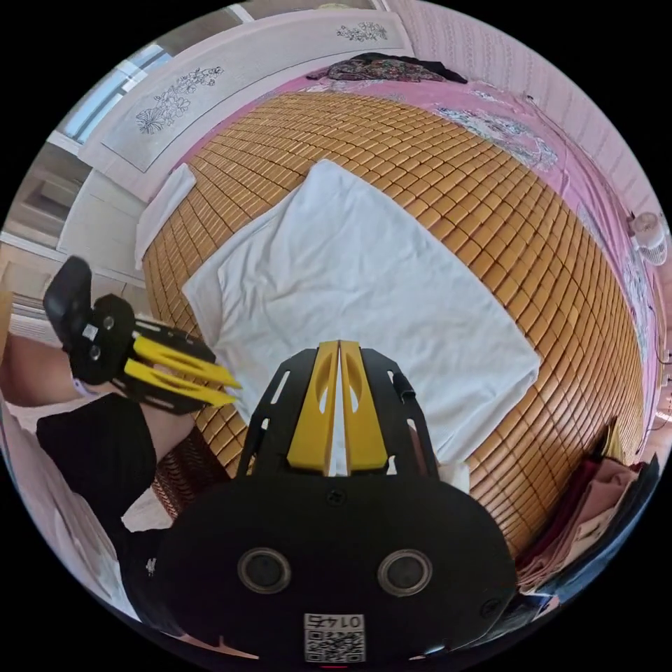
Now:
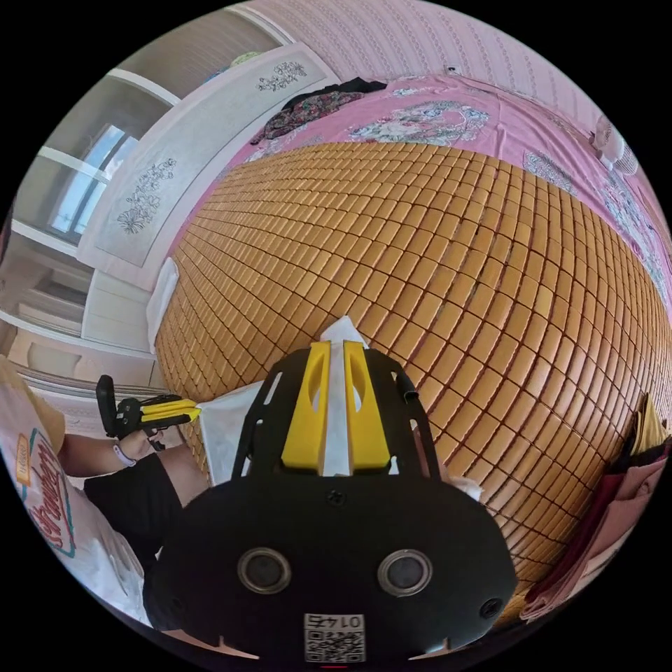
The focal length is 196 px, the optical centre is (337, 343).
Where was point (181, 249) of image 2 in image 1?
[201, 157]
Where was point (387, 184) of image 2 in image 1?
[479, 171]
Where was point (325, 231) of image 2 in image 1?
[421, 183]
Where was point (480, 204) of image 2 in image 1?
[548, 227]
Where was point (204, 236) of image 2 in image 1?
[240, 146]
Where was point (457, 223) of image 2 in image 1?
[532, 232]
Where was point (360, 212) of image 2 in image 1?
[456, 183]
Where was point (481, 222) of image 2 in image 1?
[547, 241]
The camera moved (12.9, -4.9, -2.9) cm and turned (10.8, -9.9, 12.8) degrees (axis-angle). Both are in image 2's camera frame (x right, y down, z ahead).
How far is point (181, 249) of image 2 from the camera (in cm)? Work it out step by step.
Same point in image 1: (201, 157)
Lens distortion: too large to triangulate
Depth ≈ 58.1 cm
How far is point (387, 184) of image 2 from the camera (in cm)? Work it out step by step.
Same point in image 1: (479, 171)
Lens distortion: too large to triangulate
Depth ≈ 23.7 cm
